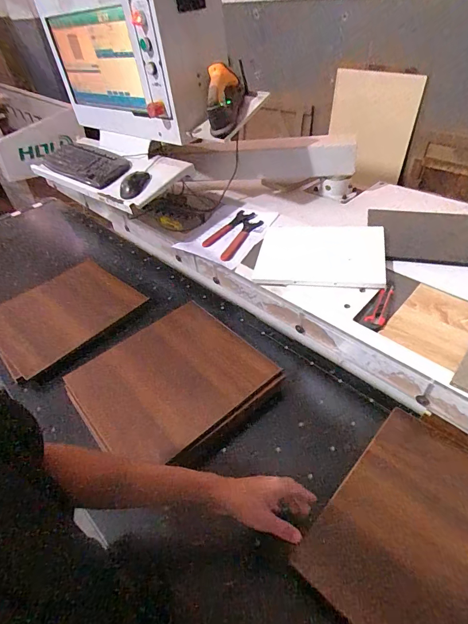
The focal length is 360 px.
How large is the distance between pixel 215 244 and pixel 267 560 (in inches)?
30.86

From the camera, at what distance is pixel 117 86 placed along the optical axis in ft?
3.25

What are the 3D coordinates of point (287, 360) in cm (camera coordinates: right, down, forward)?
(13.5, 12.2, 89.9)

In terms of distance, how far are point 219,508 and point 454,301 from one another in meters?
0.66

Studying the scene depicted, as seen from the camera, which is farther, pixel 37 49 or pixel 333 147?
pixel 37 49

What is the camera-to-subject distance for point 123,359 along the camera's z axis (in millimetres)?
845

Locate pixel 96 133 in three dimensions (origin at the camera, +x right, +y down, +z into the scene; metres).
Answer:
(-0.469, -0.608, 1.219)

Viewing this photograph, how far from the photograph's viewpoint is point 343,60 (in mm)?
2053

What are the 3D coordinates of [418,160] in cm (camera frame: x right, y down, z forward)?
(100.5, -82.3, 195.3)

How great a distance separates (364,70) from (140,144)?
1.62 m

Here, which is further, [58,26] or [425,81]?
[425,81]

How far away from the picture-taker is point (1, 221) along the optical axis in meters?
1.46

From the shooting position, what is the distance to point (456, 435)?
698mm

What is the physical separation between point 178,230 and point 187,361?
0.49 meters

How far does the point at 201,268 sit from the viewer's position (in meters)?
1.06

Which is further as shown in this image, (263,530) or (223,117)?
(223,117)

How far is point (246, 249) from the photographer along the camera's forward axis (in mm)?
1030

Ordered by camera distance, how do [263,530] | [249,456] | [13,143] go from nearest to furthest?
[263,530] → [249,456] → [13,143]

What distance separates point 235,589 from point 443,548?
0.33m

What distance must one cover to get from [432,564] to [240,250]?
78.8 centimetres

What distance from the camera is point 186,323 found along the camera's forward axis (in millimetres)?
919

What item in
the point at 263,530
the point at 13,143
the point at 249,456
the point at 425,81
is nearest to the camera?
the point at 263,530

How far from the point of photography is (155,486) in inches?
20.09
